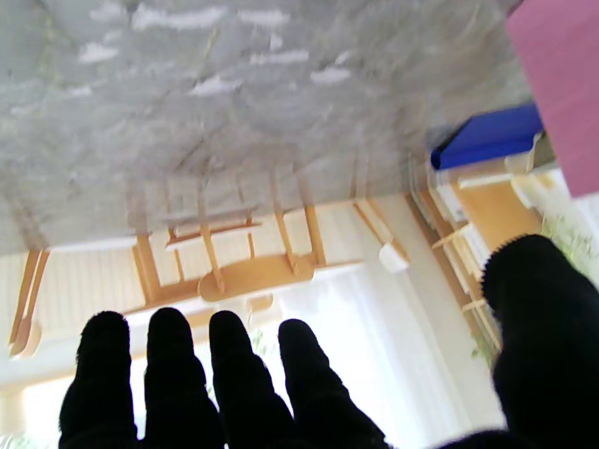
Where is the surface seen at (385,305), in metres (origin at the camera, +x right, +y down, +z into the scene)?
(0.134, 0.128, 0.543)

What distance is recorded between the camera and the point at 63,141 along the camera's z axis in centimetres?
19.8

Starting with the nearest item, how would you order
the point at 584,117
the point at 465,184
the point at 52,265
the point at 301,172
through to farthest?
the point at 584,117 < the point at 301,172 < the point at 52,265 < the point at 465,184

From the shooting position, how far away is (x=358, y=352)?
50.1cm

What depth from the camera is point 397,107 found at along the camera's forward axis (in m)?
0.271

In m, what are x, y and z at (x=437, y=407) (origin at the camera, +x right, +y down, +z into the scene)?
(0.194, 0.259, 0.492)

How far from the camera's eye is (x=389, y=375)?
497 mm

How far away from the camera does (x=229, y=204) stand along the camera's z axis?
0.443 meters

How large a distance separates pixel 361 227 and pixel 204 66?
46.8cm

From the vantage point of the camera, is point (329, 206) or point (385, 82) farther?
point (329, 206)

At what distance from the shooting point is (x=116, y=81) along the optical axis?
0.524 feet

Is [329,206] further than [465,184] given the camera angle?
No

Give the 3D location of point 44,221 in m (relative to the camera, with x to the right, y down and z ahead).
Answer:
(-0.266, -0.003, 0.336)

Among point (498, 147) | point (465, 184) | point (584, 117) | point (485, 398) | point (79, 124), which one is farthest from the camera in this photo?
point (465, 184)

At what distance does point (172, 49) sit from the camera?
149 millimetres

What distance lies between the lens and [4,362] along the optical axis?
388 millimetres

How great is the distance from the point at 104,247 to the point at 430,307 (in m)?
0.509

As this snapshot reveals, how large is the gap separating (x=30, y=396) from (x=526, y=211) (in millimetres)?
871

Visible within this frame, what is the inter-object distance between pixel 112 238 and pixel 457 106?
451 mm

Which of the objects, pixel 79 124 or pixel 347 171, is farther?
pixel 347 171

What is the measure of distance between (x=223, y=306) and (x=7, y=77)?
1.295 feet

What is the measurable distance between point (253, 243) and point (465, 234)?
388 mm

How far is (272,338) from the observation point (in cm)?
48.0
